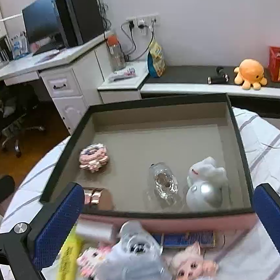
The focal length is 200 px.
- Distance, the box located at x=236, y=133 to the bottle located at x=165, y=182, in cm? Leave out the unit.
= 12.6
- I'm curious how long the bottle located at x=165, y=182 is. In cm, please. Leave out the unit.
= 6.4
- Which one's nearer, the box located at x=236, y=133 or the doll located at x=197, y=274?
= doll
